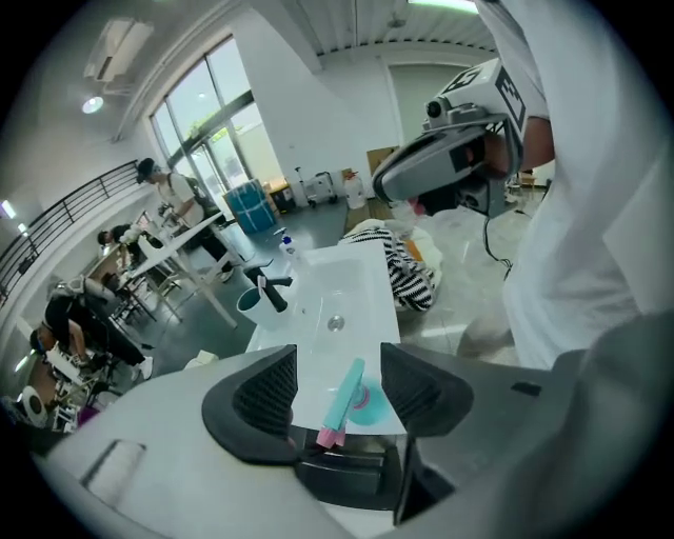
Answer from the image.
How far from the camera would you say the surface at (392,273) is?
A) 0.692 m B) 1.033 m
B)
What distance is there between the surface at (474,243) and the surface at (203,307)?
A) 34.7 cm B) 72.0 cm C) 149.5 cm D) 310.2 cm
D)
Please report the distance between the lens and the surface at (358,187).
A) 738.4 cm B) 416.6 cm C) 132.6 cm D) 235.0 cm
D)
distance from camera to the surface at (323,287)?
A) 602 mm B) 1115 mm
A)
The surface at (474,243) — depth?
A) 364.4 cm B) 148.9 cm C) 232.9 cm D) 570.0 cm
B)
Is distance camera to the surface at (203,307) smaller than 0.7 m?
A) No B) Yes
A)
